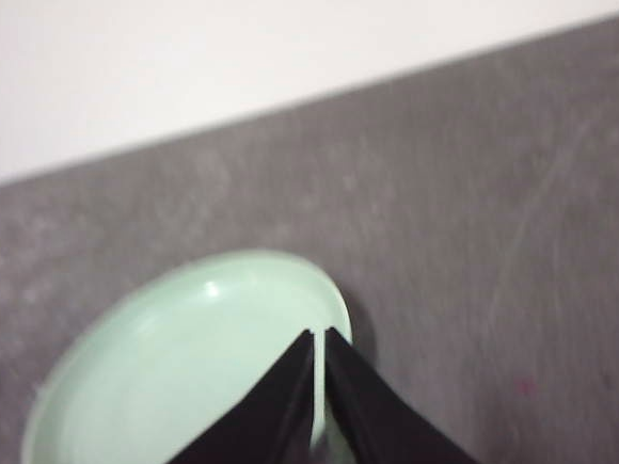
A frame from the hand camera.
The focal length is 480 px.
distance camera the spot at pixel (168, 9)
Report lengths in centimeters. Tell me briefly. Somewhere near 64.6 centimeters.
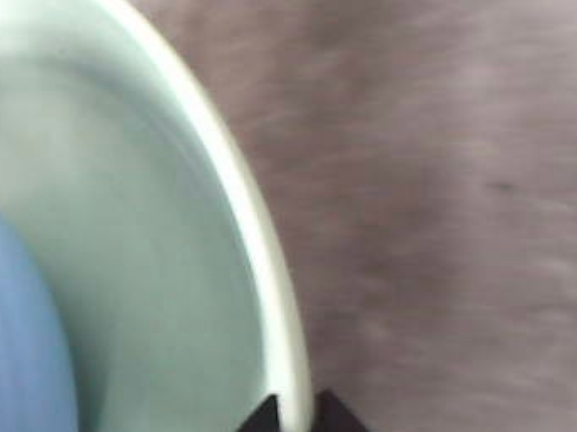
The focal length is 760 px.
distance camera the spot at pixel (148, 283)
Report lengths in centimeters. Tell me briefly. Somewhere near 16.4 centimeters.
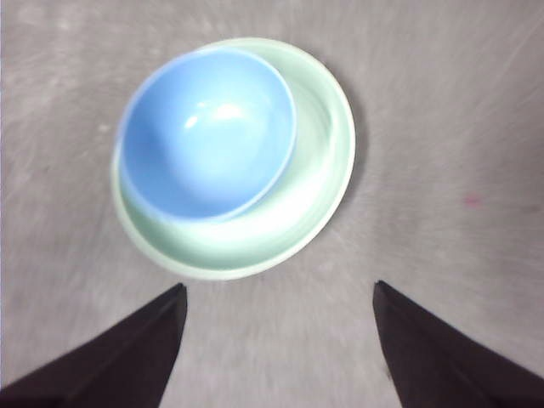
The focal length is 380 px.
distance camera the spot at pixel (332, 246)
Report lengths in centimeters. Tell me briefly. Somewhere near 29.3 centimeters.
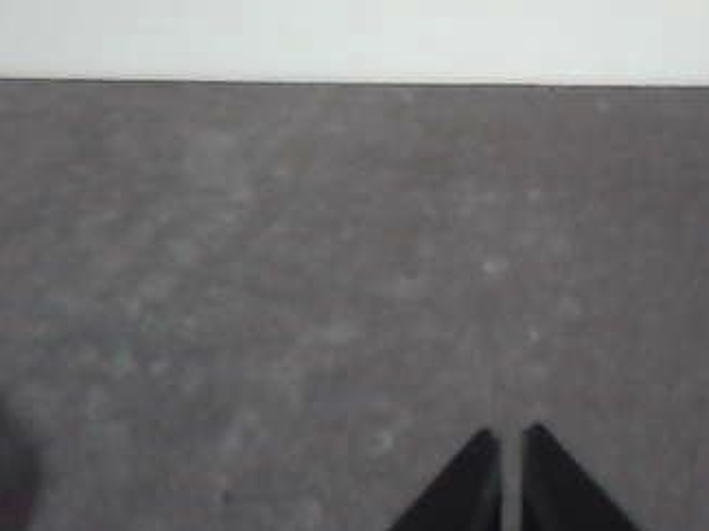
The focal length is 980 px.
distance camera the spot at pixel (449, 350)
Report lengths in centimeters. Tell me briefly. Somewhere near 42.2 centimeters.
